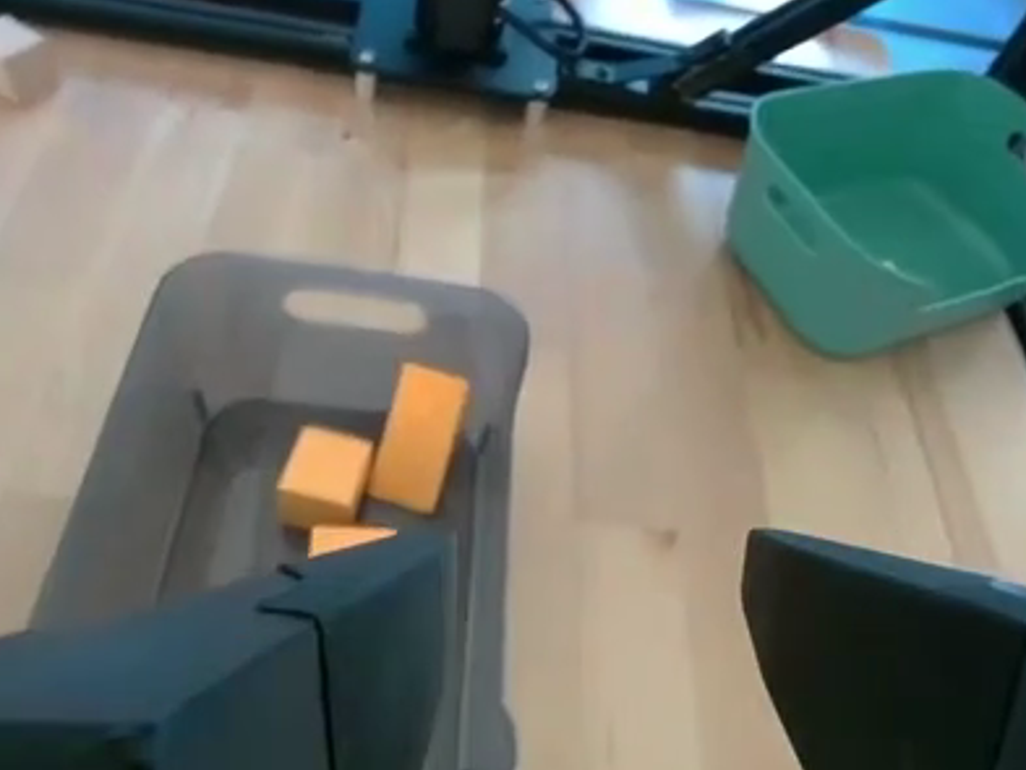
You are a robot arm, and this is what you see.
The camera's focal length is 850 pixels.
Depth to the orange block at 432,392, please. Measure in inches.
About 14.3in from the camera.
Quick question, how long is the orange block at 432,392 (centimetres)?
I make the orange block at 432,392 about 5.9cm.
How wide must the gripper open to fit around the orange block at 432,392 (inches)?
About 1.2in.
